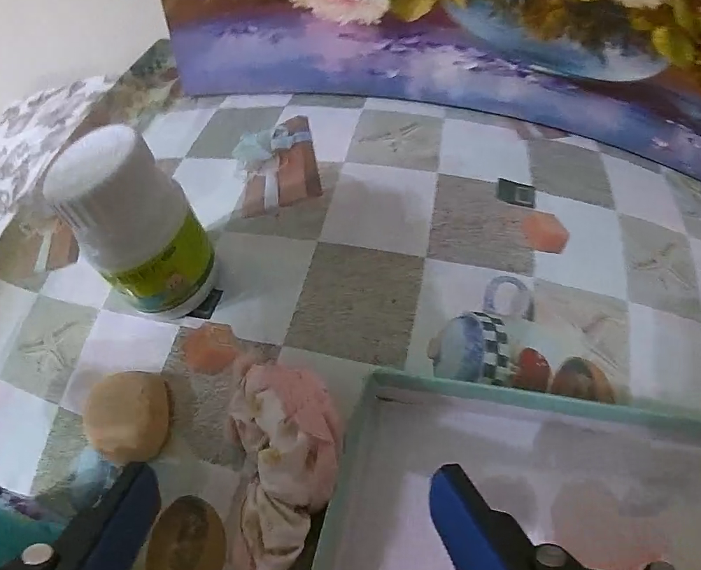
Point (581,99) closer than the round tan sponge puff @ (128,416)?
nope
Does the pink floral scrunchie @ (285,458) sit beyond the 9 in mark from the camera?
nope
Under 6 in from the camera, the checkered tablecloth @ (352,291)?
nope
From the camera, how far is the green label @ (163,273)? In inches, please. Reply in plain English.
It's roughly 7.4 in from the lens.
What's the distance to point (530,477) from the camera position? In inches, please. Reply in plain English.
Maybe 6.5 in.
